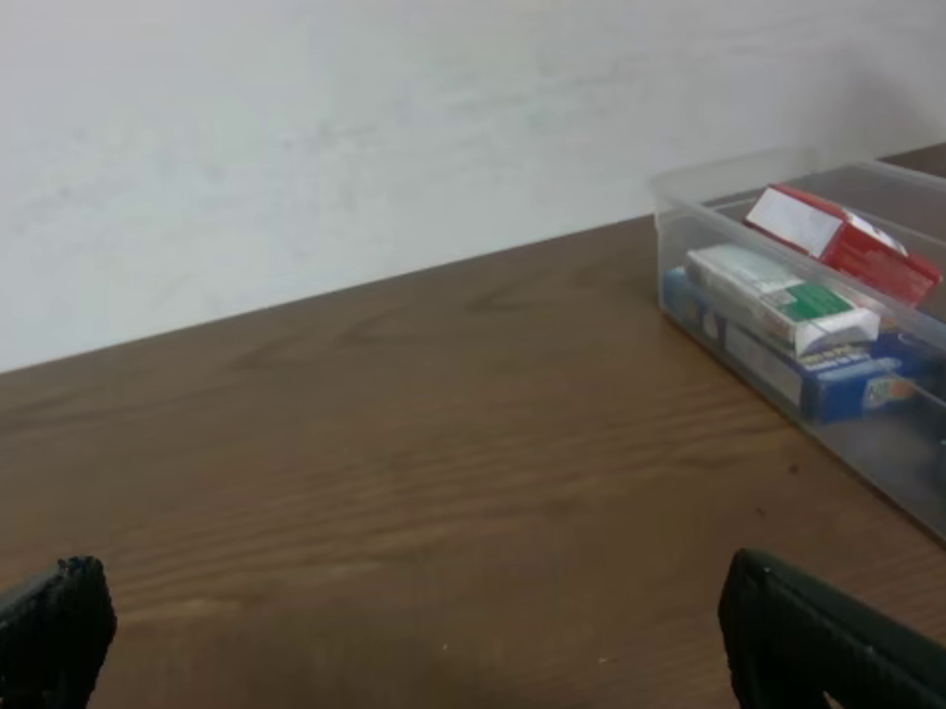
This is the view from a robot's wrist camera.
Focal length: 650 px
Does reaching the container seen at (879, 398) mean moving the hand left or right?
Right
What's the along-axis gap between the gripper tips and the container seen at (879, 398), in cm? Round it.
21 cm
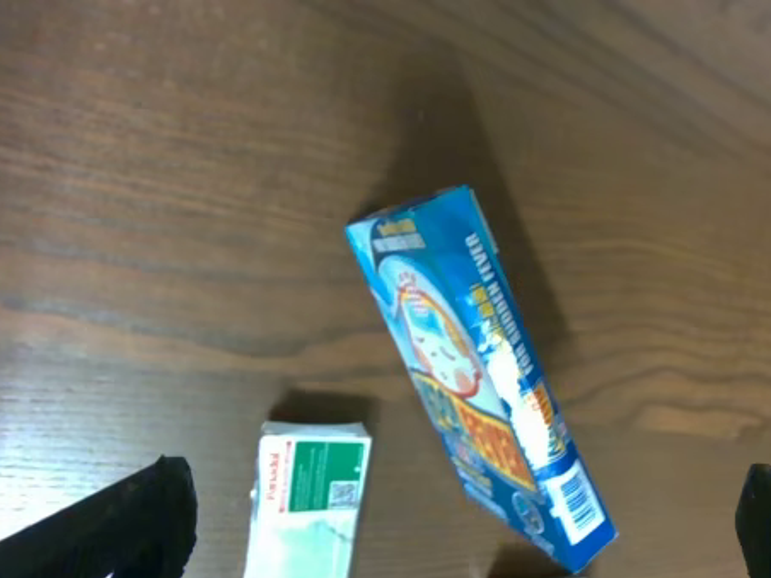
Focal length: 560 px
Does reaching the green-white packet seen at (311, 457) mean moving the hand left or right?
Left
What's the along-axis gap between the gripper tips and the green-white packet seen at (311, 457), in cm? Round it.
14 cm
